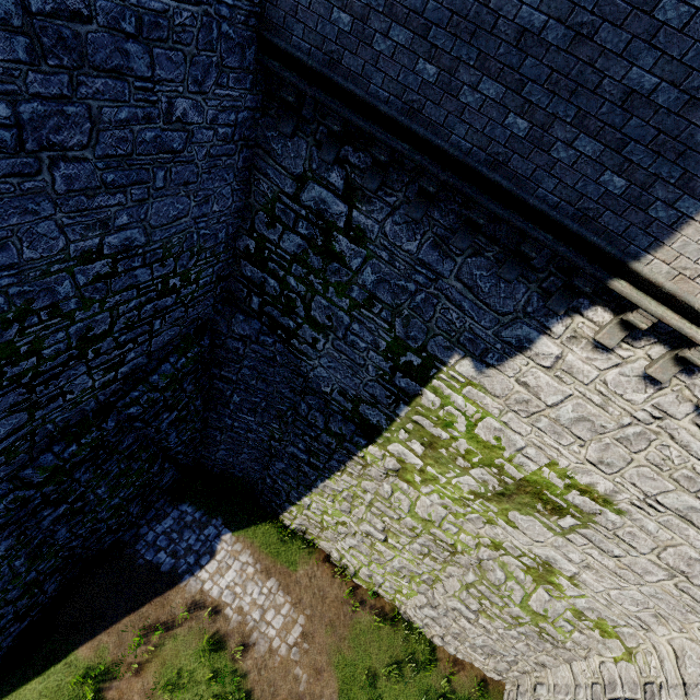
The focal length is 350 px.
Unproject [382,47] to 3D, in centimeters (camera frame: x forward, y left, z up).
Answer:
(511, -47, 441)

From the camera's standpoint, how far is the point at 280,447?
12.0 metres

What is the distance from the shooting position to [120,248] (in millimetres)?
6102

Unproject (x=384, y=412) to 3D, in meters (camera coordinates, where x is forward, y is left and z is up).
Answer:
(9.66, -0.95, -1.74)

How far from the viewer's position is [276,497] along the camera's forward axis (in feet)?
42.5

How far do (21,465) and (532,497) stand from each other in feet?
38.0

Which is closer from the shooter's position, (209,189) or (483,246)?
(483,246)

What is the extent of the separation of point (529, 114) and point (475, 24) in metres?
1.32

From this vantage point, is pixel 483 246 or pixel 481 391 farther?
pixel 481 391

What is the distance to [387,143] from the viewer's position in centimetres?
579

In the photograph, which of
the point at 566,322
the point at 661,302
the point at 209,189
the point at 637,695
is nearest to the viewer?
the point at 661,302

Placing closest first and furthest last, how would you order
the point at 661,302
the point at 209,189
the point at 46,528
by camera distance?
the point at 661,302 < the point at 209,189 < the point at 46,528

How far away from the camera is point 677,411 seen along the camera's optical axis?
20.4 feet

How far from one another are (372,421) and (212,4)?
29.5 ft

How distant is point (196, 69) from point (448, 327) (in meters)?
6.20

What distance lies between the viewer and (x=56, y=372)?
21.5ft

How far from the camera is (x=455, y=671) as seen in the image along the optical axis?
1230 cm

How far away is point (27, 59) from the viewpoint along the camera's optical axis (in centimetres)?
367

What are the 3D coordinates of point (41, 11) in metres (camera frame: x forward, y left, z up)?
(3.54, 3.13, 3.42)

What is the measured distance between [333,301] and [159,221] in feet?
12.8

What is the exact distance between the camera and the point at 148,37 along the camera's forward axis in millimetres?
4488

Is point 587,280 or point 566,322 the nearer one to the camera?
point 587,280

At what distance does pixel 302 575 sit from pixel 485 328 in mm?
10901
